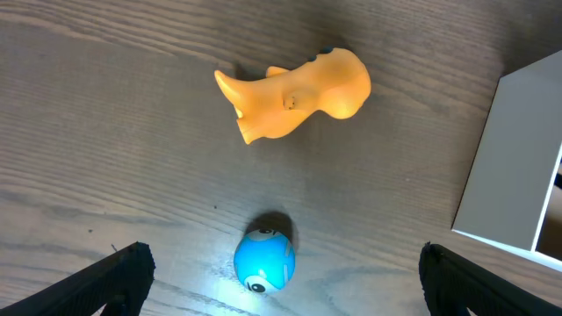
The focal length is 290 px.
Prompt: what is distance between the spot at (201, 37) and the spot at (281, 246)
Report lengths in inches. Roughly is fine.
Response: About 10 inches, straight-line.

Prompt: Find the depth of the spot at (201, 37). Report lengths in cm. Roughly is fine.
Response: It's 32 centimetres away.

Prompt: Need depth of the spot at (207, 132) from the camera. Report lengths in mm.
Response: Estimated at 316 millimetres.

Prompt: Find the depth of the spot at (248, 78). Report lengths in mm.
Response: I'd say 322 millimetres.

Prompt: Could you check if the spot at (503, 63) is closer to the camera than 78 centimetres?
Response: Yes

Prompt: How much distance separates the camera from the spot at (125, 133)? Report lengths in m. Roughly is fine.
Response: Its depth is about 0.31 metres.

